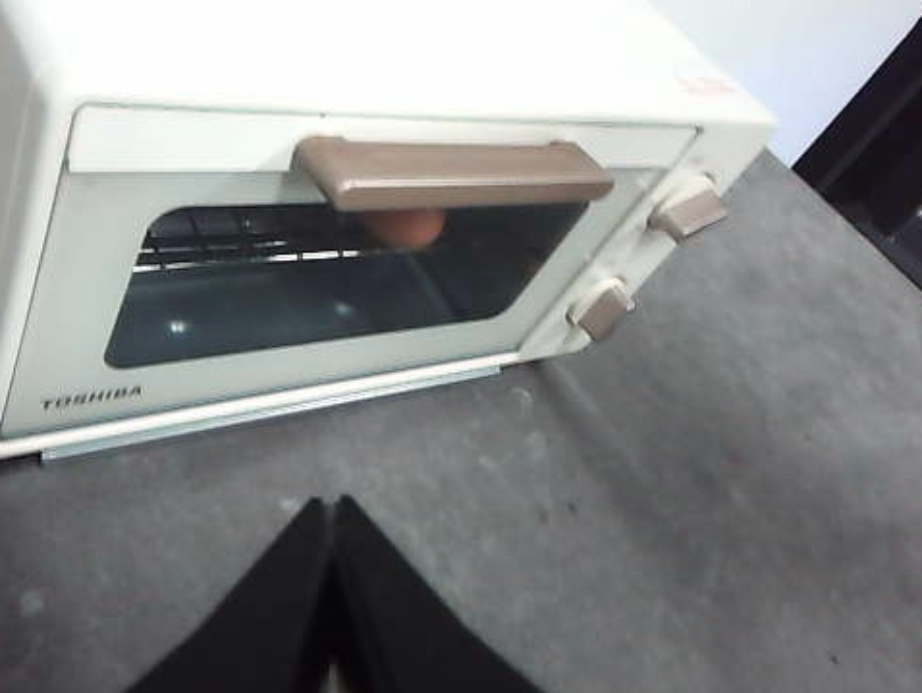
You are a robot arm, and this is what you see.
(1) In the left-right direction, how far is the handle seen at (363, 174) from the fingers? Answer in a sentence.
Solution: It's 0.9 centimetres right.
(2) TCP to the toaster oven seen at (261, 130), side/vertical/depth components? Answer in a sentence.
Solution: That's 2.3 centimetres left, 2.8 centimetres up and 17.0 centimetres forward.
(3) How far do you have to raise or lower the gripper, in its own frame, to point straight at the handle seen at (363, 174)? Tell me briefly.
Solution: Roughly 1.4 centimetres up.
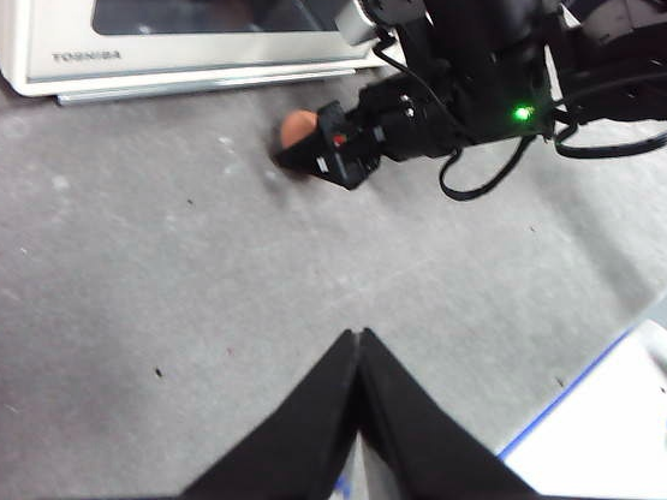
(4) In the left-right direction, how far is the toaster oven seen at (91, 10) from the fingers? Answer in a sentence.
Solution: It's 15.7 centimetres left.
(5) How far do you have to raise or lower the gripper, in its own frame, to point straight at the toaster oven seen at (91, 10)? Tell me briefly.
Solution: Roughly 6.9 centimetres up.
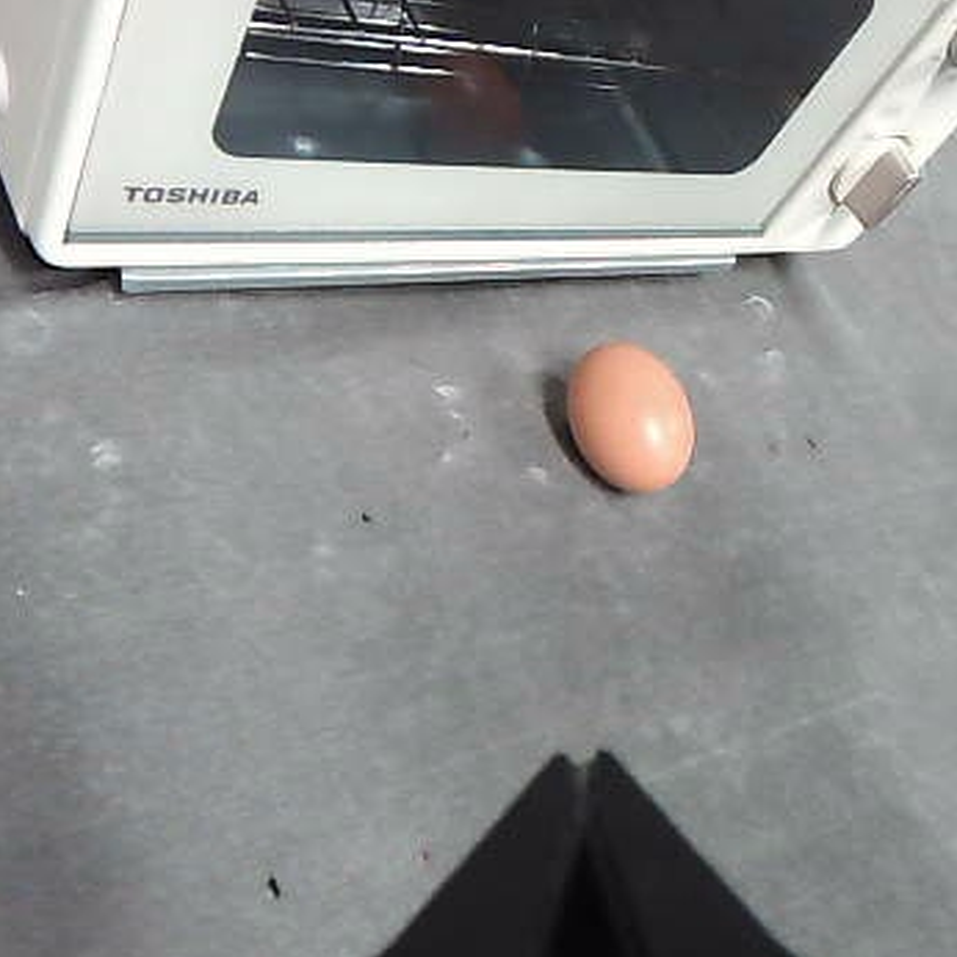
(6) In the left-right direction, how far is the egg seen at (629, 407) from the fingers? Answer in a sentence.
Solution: It's 1.5 centimetres right.
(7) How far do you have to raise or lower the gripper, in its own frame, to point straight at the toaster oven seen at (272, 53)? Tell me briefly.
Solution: Roughly 6.1 centimetres up.
